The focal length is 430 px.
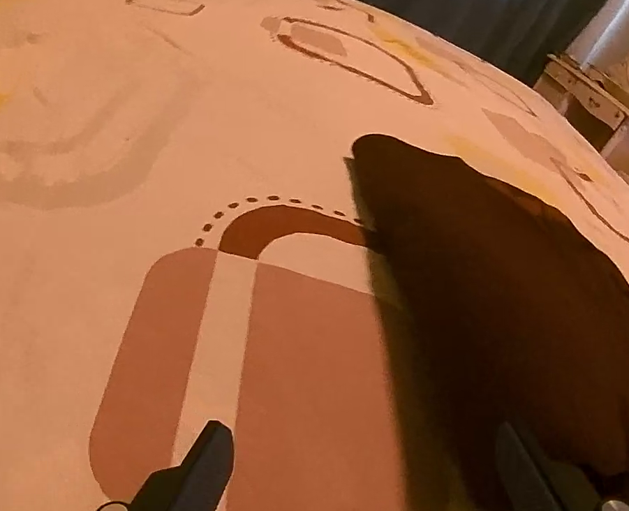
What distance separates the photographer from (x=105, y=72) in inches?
11.97

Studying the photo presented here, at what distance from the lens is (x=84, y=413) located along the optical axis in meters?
0.121

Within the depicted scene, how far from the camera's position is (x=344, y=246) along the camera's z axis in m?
0.238

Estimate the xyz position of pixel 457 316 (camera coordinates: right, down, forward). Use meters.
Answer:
(0.063, 0.026, 0.181)

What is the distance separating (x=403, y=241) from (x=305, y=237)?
5.3 centimetres

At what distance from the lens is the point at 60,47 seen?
32.0 cm

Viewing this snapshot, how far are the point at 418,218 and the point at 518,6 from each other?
3.097 meters

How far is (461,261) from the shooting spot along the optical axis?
0.201 metres

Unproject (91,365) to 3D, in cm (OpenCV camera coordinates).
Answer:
(-8.1, 3.6, 13.5)

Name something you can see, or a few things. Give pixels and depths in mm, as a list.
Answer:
- dark brown folded garment [514,322]: 171 mm
- patterned bedspread [95,77]: 293 mm

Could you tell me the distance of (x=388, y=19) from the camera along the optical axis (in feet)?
4.042

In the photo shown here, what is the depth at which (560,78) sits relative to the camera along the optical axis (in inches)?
94.30

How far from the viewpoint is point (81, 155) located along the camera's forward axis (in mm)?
218

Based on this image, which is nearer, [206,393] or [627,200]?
[206,393]

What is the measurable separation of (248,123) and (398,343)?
0.201 m

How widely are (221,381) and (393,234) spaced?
13.4 cm

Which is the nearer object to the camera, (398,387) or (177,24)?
(398,387)

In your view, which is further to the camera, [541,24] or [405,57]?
[541,24]
